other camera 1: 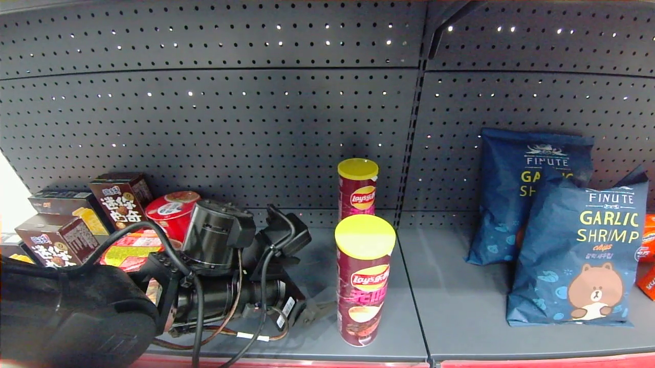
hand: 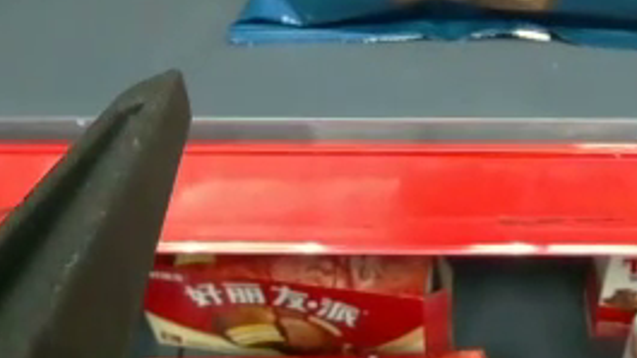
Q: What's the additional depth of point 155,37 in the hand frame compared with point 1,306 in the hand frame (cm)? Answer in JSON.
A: {"answer_cm": 24.2}
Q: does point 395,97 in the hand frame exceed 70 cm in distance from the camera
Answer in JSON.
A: {"answer": false}
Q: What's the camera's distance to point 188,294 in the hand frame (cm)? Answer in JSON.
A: {"answer_cm": 65.4}
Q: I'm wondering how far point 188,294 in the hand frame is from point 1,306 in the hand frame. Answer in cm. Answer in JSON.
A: {"answer_cm": 57.6}
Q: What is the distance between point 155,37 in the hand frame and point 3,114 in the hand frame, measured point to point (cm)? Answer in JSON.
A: {"answer_cm": 6.3}
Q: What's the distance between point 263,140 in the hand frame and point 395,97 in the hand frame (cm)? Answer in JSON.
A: {"answer_cm": 5.0}
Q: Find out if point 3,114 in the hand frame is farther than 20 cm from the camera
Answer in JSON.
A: {"answer": true}
